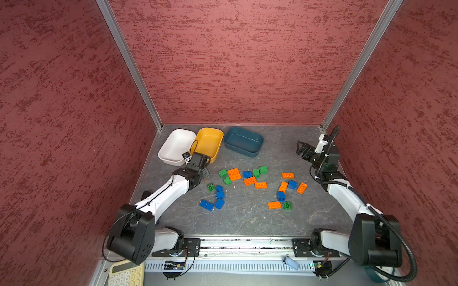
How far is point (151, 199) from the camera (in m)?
0.482
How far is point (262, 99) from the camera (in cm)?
109.3
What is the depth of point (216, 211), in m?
0.864
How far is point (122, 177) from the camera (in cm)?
87.2
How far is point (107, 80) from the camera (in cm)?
76.6
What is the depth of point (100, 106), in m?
0.723
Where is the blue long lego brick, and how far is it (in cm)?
(205, 204), 86.6 cm
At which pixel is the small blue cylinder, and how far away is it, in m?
(289, 262), 0.697 m
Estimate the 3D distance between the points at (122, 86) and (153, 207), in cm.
70.4
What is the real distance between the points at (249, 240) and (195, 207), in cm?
30.1
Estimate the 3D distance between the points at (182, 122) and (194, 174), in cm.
74.4
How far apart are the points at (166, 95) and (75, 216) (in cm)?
74.4
